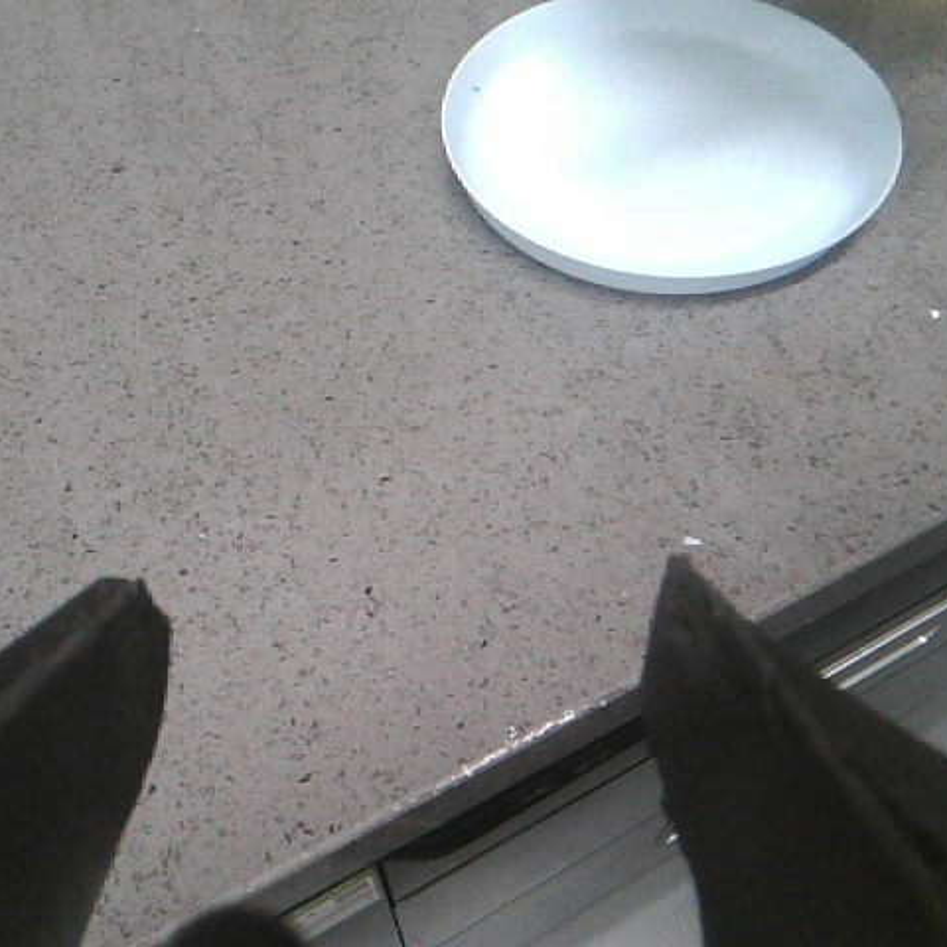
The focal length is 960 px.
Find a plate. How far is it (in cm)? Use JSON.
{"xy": [655, 146], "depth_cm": 41.1}
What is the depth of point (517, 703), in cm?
28.2
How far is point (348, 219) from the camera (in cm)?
40.0
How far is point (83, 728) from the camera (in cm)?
9.5
